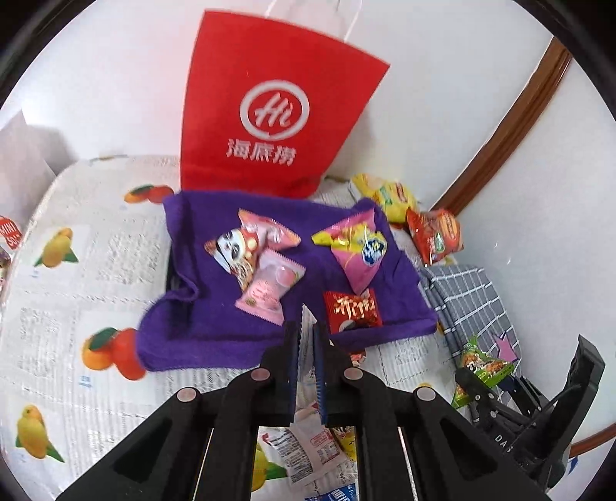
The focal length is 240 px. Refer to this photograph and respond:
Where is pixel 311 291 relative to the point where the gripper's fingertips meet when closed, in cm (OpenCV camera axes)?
(1.1, -0.6, 16.3)

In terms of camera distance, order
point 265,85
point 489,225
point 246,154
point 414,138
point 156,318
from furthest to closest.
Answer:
point 489,225 → point 414,138 → point 246,154 → point 265,85 → point 156,318

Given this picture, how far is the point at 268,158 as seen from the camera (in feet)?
1.00

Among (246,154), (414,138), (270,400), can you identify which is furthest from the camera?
(414,138)

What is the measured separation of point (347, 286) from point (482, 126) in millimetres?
571

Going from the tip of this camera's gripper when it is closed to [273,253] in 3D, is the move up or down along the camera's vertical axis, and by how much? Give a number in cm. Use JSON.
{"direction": "up", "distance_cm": 5.1}

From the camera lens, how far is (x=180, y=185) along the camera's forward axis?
31.7 centimetres

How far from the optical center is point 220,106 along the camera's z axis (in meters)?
0.22

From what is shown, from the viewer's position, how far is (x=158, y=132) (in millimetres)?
314

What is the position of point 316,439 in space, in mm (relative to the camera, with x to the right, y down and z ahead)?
(13, 167, 186)

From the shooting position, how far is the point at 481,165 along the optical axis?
0.48 meters

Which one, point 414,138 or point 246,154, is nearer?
point 246,154

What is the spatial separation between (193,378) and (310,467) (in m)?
0.14

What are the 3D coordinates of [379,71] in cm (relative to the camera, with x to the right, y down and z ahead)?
(9.4, -24.1, 20.4)

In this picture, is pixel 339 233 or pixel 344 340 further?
pixel 339 233

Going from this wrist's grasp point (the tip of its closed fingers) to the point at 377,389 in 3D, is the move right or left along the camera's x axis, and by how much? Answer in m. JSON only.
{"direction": "right", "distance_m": 0.023}

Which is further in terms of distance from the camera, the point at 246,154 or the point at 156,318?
the point at 246,154

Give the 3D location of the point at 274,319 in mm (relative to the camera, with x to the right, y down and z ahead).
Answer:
(-30, 55, 249)

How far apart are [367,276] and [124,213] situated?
355mm

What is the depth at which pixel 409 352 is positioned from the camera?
0.30 metres

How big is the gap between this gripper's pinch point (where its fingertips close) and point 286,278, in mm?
133

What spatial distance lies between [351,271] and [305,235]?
0.287ft

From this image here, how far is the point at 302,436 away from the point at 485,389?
0.577 feet

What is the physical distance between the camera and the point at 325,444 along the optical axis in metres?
0.19

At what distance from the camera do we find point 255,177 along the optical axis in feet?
1.09

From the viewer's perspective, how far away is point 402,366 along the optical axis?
28.0 centimetres

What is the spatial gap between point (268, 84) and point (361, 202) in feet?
0.85
